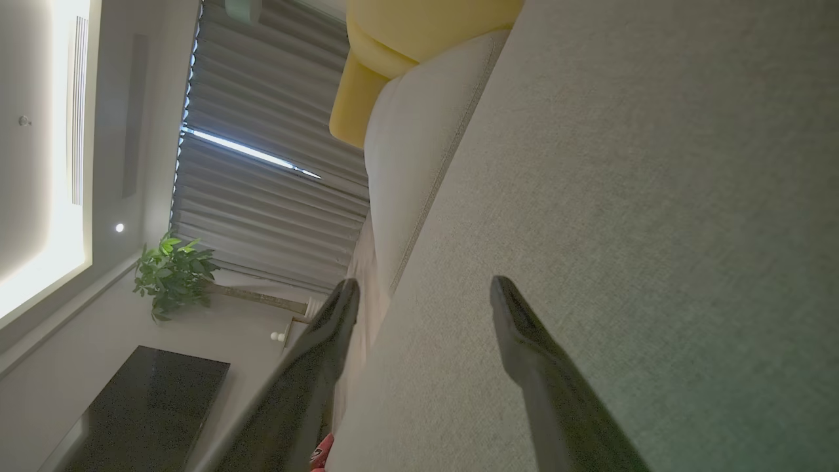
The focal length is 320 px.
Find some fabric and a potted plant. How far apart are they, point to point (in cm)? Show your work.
Fabric: pixel (415, 169), depth ≈ 64.7 cm
Potted plant: pixel (173, 271), depth ≈ 292.2 cm
Offset in the image plane ≈ 227.5 cm
Depth offset = 292.2 − 64.7 = 227.5 cm
Total distance = √(offset in the image plane² + depth offset²) = √(227.5² + 227.5²) = 321.7 cm
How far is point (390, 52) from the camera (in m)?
1.468
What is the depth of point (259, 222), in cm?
376.5
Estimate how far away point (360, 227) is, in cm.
396.0
